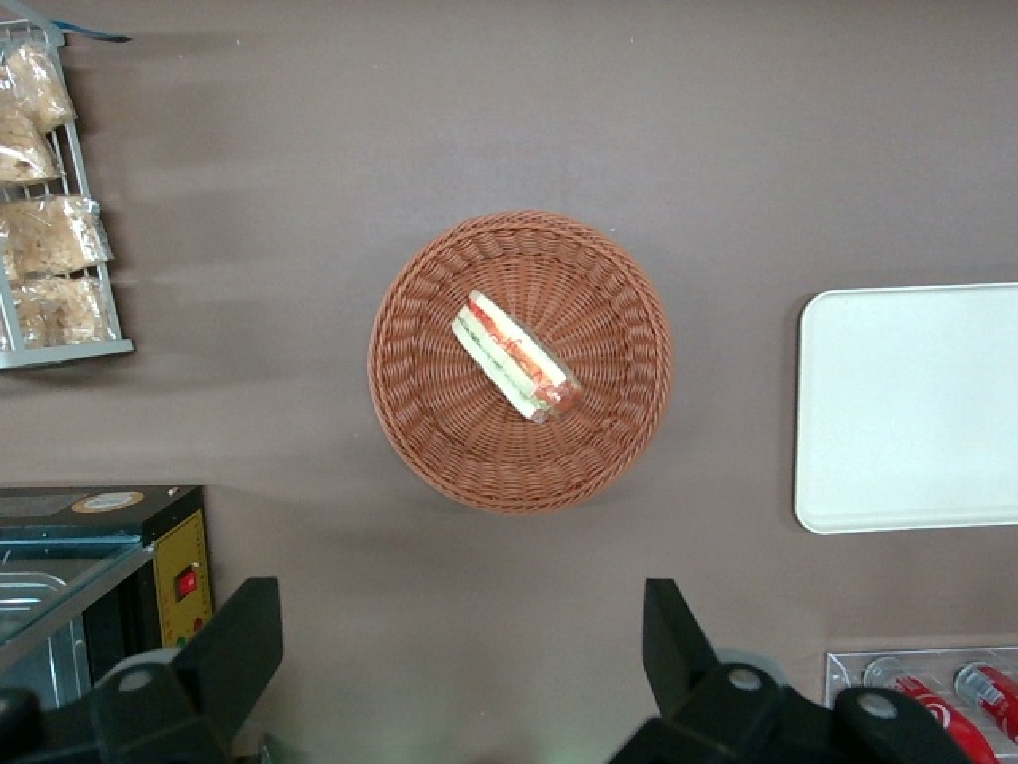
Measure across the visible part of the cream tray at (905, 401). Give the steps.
Physical span: about 25.5 cm
Opposite edges: (905, 287), (905, 529)
Span in pixels = 529 - 287 = 242 px
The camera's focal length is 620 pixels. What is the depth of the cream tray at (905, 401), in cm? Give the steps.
Depth = focal length * physical span / span in pixels = 620 * 25.5 / 242 = 65.3 cm
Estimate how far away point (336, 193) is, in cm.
59.2
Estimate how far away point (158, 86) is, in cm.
57.2
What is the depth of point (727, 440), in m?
0.64
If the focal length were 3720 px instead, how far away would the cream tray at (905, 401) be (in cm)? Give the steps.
Depth = focal length * physical span / span in pixels = 3720 * 25.5 / 242 = 392.0 cm
